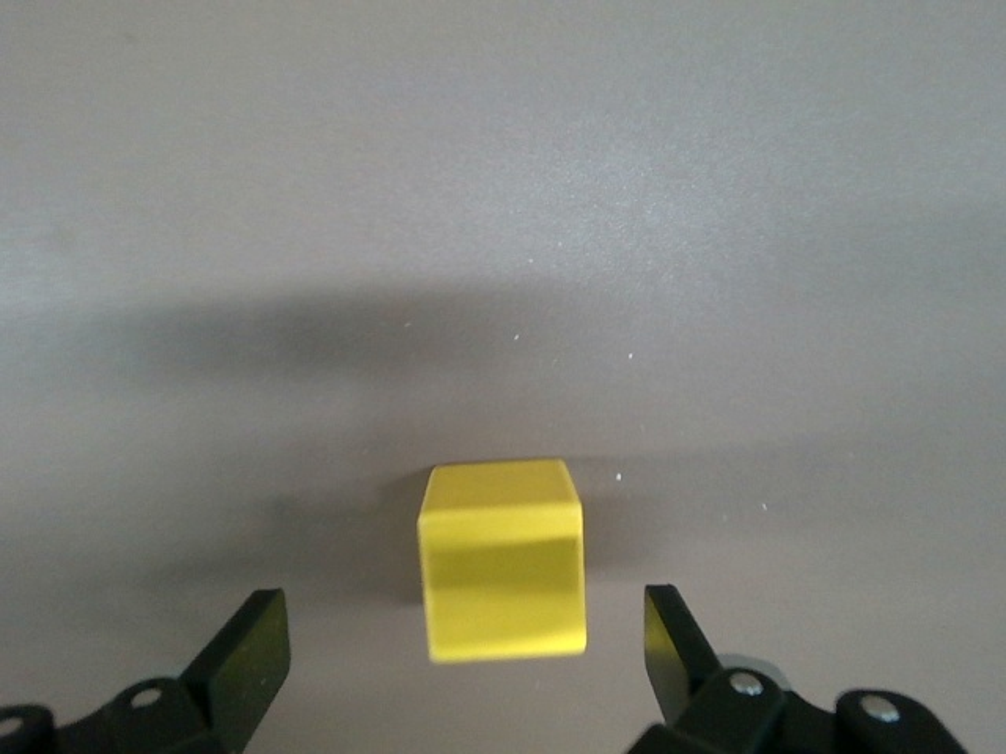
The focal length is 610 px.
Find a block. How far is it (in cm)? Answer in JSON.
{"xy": [503, 556], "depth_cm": 18.6}
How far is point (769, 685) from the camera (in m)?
0.103
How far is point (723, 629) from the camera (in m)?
0.239
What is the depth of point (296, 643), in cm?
23.5
